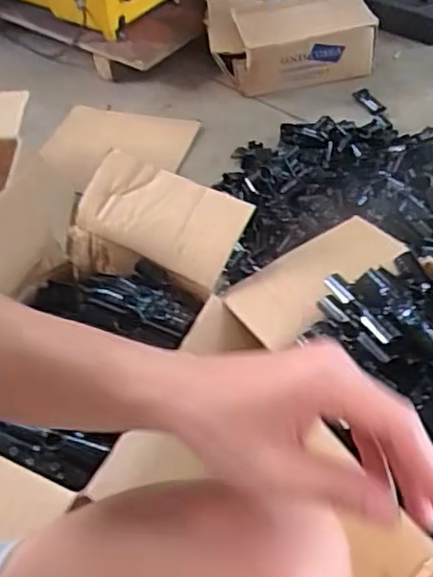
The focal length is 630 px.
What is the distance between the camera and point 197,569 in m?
0.370

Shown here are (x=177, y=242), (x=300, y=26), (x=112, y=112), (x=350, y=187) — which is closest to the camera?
(x=177, y=242)

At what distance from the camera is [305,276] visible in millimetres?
878

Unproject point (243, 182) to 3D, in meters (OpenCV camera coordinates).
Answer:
(0.049, -0.191, 1.124)

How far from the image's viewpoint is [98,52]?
1.490 m

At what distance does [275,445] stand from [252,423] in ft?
0.050

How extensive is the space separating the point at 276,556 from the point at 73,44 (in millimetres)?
1461

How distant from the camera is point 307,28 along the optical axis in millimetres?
1321

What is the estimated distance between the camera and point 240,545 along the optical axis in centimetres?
36.4

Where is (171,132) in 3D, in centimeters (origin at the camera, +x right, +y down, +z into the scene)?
(-9.9, -34.6, 139.2)

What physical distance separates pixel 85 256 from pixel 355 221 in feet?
1.380

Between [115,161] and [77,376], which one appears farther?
[115,161]

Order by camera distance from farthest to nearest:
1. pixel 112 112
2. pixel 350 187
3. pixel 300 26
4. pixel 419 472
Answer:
pixel 112 112 → pixel 300 26 → pixel 350 187 → pixel 419 472

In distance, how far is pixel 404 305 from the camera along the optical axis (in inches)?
30.67

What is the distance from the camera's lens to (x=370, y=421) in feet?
0.975

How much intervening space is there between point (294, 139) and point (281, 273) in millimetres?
443

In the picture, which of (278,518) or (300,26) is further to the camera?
(300,26)

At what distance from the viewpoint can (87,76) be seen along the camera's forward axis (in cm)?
155.2

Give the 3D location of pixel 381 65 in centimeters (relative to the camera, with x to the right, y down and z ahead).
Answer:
(40.5, -54.8, 148.7)

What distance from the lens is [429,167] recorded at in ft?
3.707

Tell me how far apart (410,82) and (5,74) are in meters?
1.049

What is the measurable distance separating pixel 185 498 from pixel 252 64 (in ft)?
3.852

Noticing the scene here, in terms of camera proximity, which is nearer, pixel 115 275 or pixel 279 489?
pixel 279 489
